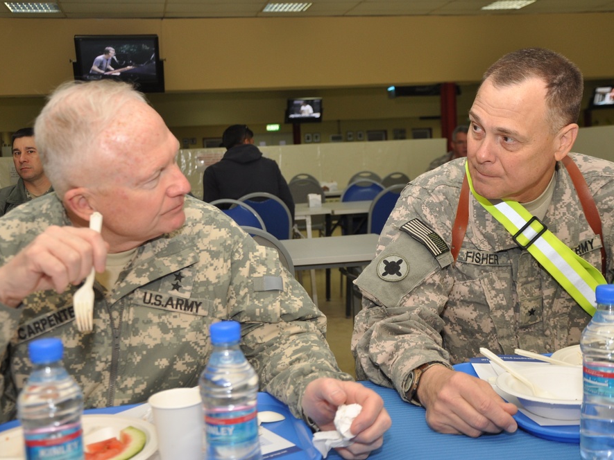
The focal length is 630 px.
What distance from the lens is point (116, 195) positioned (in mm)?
1208

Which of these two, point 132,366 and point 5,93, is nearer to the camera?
point 132,366

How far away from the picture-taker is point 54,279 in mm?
948

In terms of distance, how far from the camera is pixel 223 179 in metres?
5.27

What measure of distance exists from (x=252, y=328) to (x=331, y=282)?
5.15m

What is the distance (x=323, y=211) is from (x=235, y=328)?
4624 mm

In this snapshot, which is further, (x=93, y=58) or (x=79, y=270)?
(x=93, y=58)

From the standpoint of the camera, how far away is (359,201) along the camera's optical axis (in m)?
6.18

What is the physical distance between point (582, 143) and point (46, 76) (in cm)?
723

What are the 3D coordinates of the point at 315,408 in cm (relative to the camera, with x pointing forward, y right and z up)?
(104, 1, -30)

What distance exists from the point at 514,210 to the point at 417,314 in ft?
1.26

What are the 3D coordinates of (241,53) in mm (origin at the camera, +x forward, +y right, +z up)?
(8775, -916, 2456)

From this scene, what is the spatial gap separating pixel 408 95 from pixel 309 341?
12432 mm

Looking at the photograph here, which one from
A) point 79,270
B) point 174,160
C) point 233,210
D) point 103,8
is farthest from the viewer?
point 103,8

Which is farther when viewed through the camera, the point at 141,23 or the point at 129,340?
the point at 141,23

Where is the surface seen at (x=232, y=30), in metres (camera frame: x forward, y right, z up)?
(8.65, -1.03, 2.74)

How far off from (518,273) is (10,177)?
855 centimetres

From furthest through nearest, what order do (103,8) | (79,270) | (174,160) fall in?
(103,8) > (174,160) > (79,270)

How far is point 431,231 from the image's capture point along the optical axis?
1576 millimetres

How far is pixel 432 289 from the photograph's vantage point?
1.54 meters

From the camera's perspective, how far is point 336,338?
4.31 meters

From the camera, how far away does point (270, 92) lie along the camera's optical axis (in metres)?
12.5

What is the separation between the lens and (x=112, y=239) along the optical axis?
1295 mm
